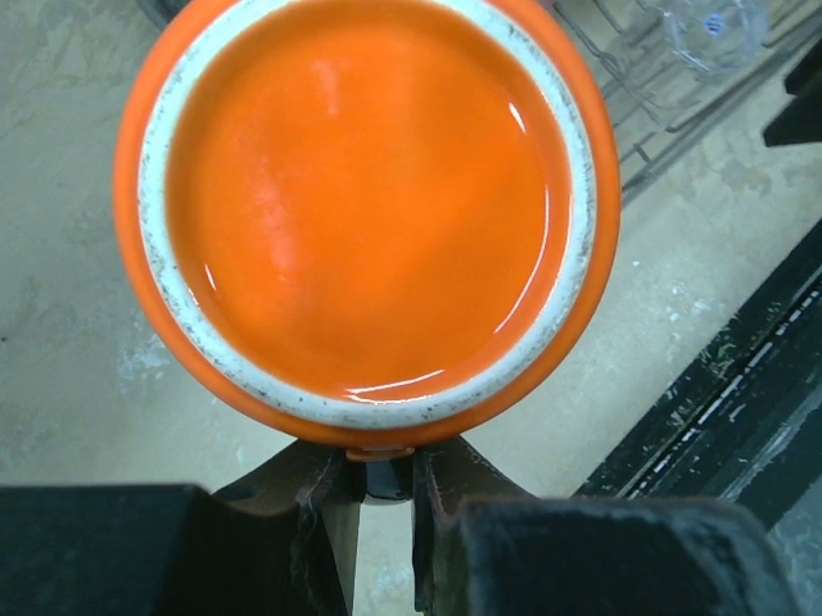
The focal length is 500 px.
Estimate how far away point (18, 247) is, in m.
0.430
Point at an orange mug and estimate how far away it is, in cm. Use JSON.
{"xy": [366, 189], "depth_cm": 7.9}
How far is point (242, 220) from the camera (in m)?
0.080
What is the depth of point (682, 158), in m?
0.447
